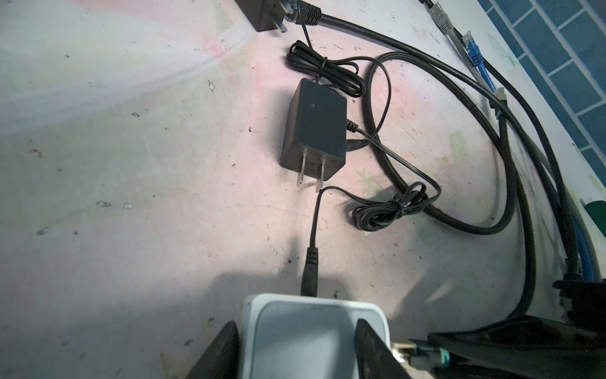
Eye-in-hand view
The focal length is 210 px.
The distance between the camera and point [504, 13] comes out to 471 mm.
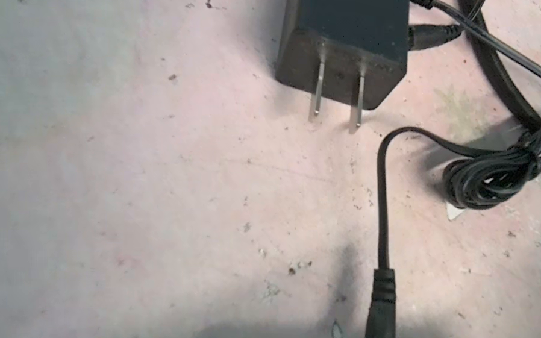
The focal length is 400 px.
The distance between the camera and point [64, 166] comes out to 115 mm.
